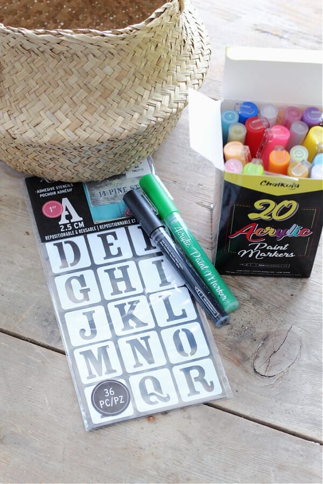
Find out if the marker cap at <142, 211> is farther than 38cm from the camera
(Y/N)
Y
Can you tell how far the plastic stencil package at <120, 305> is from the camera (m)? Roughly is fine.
Depth: 0.68m.
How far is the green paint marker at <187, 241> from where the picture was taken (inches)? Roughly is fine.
About 27in from the camera.
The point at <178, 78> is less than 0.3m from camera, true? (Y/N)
N
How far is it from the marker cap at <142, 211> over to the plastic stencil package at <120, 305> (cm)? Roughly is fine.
About 8cm apart.
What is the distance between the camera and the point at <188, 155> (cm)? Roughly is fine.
About 75cm from the camera.
